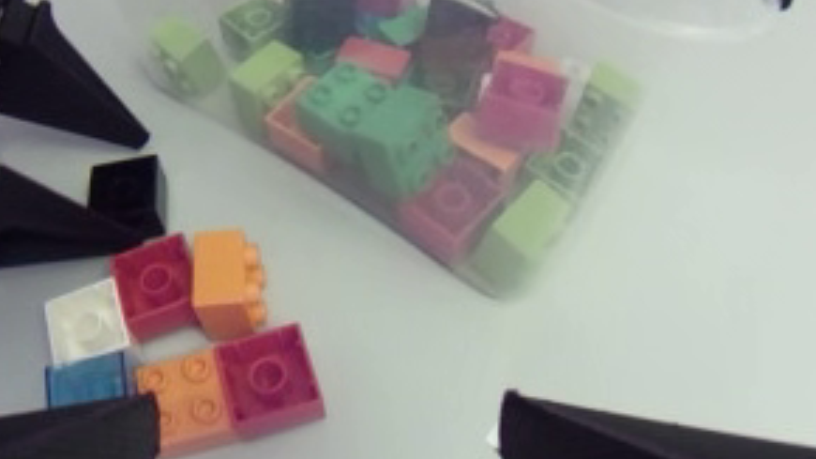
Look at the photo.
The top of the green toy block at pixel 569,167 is 107 mm above the work surface.
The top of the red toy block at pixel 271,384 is 25 mm above the work surface.
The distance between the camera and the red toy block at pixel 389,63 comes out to 181 mm.
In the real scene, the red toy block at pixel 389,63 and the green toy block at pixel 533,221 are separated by 66 mm, point to point.
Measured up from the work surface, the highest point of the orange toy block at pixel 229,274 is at 32 mm.
